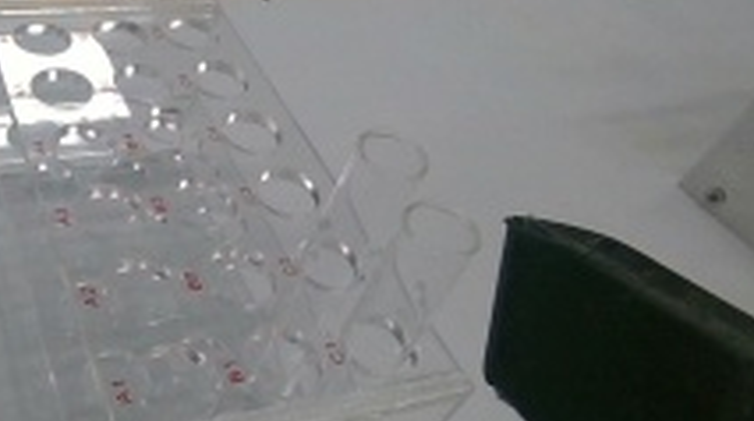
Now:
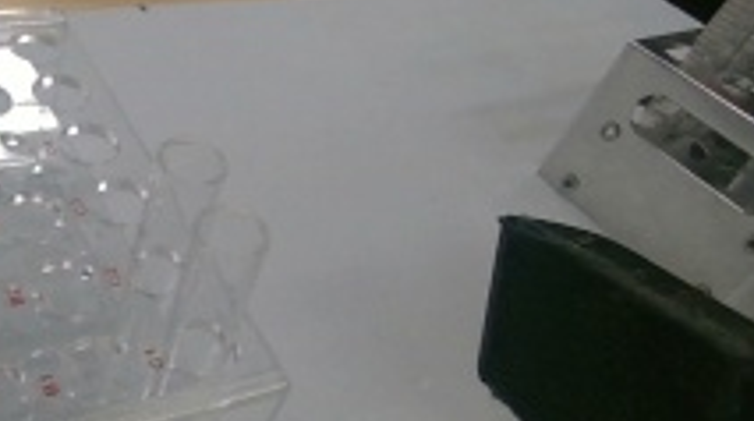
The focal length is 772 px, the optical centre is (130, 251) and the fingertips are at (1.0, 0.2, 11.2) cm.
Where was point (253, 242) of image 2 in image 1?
[462, 241]
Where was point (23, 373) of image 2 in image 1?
[201, 358]
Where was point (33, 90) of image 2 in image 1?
[189, 75]
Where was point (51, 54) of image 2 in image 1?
[204, 40]
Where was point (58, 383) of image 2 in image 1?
[241, 371]
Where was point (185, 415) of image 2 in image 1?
[365, 413]
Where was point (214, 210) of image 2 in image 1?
[418, 205]
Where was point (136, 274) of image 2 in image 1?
[309, 265]
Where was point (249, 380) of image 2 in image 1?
[430, 381]
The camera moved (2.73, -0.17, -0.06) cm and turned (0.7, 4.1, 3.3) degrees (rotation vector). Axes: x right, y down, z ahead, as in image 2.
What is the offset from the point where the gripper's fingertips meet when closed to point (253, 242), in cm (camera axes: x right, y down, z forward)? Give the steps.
In image 1: (462, 241)
Lens distortion: small
Corrected for the turn = (462, 241) rotated by (-0.7, -4.1, -3.3) degrees = (398, 234)
Disparity in x = 398 − 253 = 145 px
Pixels from centre = 398 − 130 = 268 px
Depth = (focal length × move right − pixels from centre × move ahead) ÷ disparity = (772 × 2.73 − 268 × (-0.06)) ÷ 145 = (2107.56 − (-16.08)) ÷ 145 = 2123.64 ÷ 145 = 14.6 cm
Right of the camera = (x − centre x) × depth ÷ focal length = (253 − 130) × 14.6 ÷ 772 = 2.3 cm
Down from the camera = (y − centre y) × depth ÷ focal length = (242 − 251) × 14.6 ÷ 772 = -0.2 cm
From the fingertips = (right, down, depth) − fingertips = (2.3, -0.2, 14.6) − (1.0, 0.2, 11.2) = (1.3, -0.4, 3.4) cm
Is that point where the fingertips would close? no
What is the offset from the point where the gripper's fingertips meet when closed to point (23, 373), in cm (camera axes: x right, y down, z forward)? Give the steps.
In image 1: (201, 358)
Lens distortion: small
Corrected for the turn = (201, 358) rotated by (-0.7, -4.1, -3.3) degrees = (152, 364)
Disparity in x = 152 − 23 = 129 px
Pixels from centre = 152 − 130 = 22 px
Depth = (focal length × move right − pixels from centre × move ahead) ÷ disparity = (772 × 2.73 − 22 × (-0.06)) ÷ 129 = (2107.56 − (-1.32)) ÷ 129 = 2108.88 ÷ 129 = 16.3 cm
Right of the camera = (x − centre x) × depth ÷ focal length = (23 − 130) × 16.3 ÷ 772 = -2.3 cm
Down from the camera = (y − centre y) × depth ÷ focal length = (373 − 251) × 16.3 ÷ 772 = 2.6 cm
From the fingertips = (right, down, depth) − fingertips = (-2.3, 2.6, 16.3) − (1.0, 0.2, 11.2) = (-3.3, 2.4, 5.1) cm
Is that point where the fingertips would close? no
